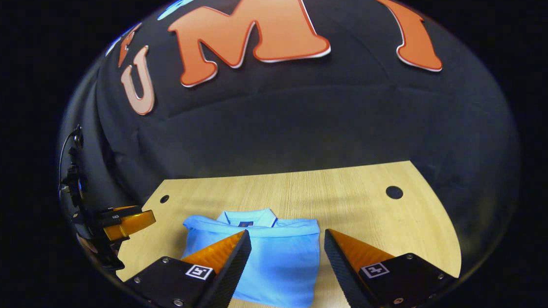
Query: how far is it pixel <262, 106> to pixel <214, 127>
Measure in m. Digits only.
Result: 0.160
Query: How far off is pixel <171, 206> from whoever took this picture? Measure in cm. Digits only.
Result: 47.0
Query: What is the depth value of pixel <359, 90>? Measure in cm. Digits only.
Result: 27.8
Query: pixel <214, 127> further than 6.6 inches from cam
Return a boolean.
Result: True
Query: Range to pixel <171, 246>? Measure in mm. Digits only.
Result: 306
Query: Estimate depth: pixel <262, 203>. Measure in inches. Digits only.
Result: 16.3
